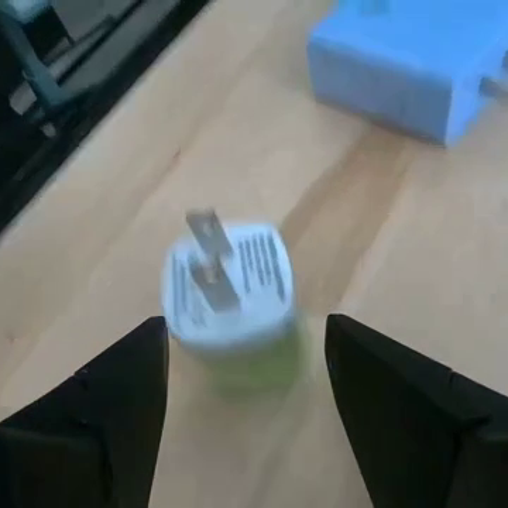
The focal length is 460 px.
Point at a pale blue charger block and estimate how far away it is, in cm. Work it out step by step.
Location: (415, 64)
Edge pixels: (309, 72), (501, 72)
Size in pixels = 501 - 309 = 192 px
Real size ≈ 6.2 cm
Depth = focal length · real size / size in pixels = 460 · 6.2 / 192 = 14.9 cm
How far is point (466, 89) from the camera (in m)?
0.14
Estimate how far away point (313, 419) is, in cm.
11.7
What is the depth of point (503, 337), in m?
0.12
